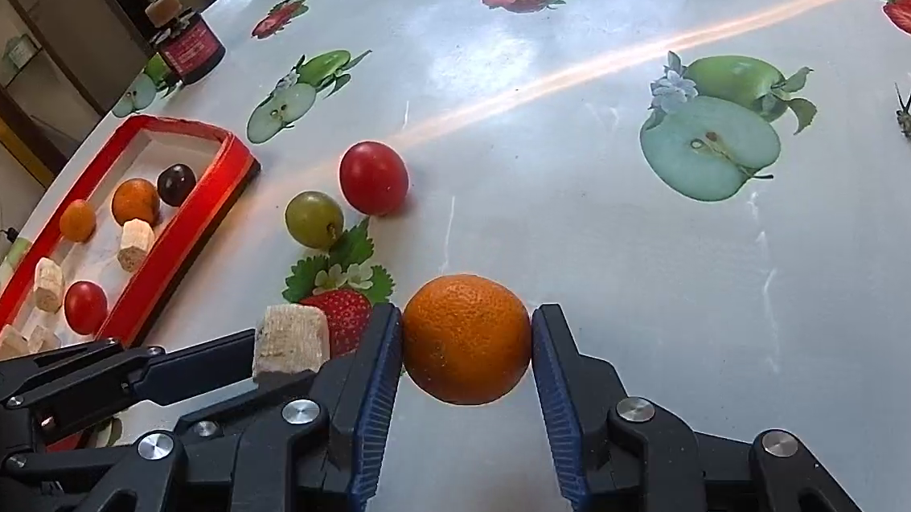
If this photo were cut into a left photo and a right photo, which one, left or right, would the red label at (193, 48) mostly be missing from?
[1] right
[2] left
1
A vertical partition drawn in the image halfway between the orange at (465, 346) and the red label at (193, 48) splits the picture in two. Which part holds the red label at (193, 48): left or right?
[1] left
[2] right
1
